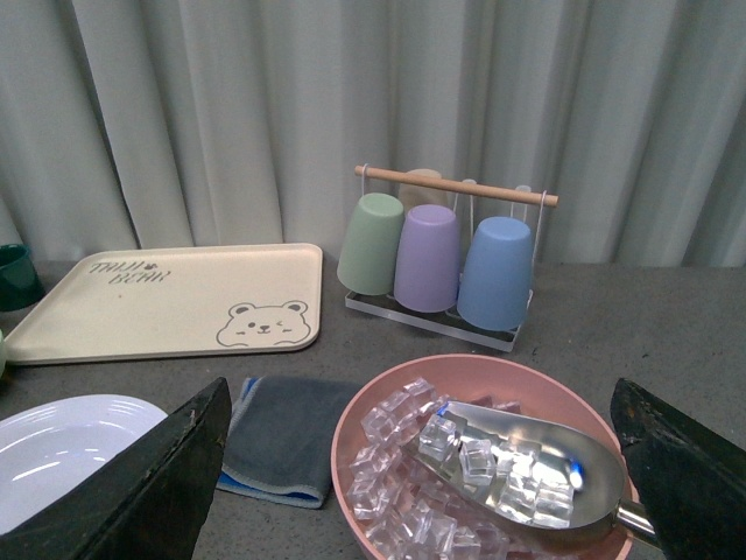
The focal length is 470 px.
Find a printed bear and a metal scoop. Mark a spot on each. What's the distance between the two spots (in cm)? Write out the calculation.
Printed bear: at (273, 326), depth ≈ 60.4 cm
Metal scoop: at (506, 426), depth ≈ 34.7 cm
Offset in the image plane ≈ 23.6 cm
Depth offset = 60.4 - 34.7 = 25.7 cm
Total distance = √(offset in the image plane² + depth offset²) = √(23.6² + 25.7²) = 34.9 cm
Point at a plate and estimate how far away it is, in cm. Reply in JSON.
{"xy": [58, 442], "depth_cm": 42.2}
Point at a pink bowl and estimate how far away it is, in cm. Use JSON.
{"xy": [462, 376], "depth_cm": 39.9}
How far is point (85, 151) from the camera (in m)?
0.66
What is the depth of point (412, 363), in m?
0.39
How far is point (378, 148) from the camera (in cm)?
68.0
